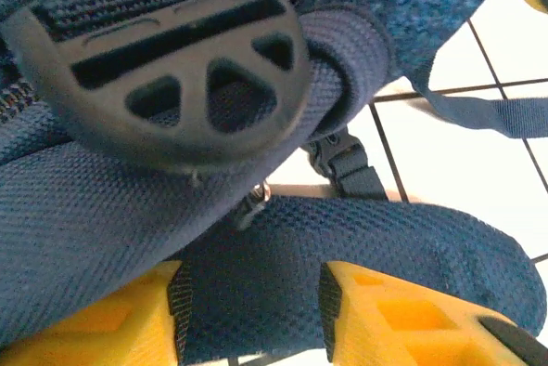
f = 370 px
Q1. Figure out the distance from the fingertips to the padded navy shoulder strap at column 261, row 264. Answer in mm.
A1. 32 mm.

